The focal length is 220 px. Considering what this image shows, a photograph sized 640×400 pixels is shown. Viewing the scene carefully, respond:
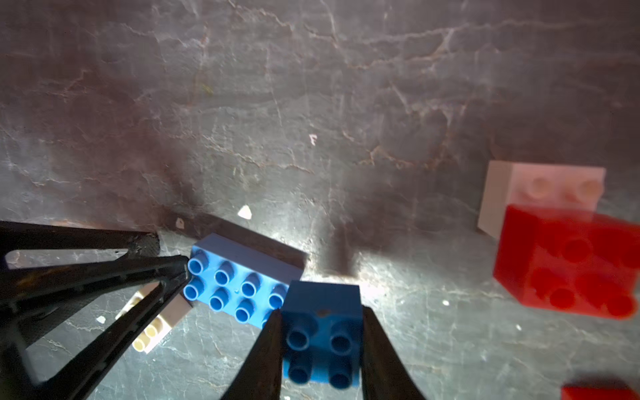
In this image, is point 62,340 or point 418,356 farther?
point 62,340

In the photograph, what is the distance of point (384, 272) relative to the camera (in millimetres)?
130

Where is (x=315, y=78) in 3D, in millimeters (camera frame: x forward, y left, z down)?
(117, 0, -57)

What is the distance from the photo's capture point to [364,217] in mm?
126

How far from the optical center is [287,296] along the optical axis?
9.5 cm

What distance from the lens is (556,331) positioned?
0.391 ft

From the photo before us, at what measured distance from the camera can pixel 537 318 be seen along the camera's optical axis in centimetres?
12.0

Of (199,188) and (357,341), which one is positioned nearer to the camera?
(357,341)

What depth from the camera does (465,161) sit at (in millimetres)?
112

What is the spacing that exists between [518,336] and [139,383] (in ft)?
0.90

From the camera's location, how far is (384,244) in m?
0.13

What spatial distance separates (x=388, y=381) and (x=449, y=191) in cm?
8.9

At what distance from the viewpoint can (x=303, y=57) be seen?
117 mm

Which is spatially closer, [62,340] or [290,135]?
[290,135]

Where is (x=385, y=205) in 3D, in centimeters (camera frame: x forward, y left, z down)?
(12.3, -3.8, 0.5)

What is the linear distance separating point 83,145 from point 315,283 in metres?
0.18

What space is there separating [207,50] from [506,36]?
0.484 ft

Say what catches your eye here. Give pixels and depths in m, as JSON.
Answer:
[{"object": "small blue square brick", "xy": [321, 343], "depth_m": 0.087}]
